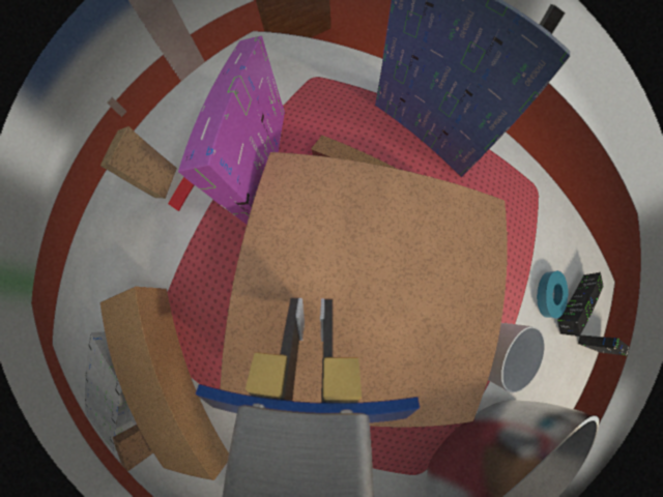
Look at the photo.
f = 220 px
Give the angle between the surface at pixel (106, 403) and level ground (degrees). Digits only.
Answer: 0
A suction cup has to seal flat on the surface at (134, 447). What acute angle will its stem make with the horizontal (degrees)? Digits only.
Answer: 0
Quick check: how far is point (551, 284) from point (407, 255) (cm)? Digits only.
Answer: 25.4
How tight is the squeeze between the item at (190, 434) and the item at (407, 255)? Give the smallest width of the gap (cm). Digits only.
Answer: 9.6
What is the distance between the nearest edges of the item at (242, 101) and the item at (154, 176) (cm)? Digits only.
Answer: 14.0
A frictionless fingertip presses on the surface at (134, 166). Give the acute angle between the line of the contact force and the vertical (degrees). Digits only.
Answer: 90
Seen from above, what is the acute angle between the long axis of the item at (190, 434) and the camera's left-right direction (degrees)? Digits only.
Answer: 72
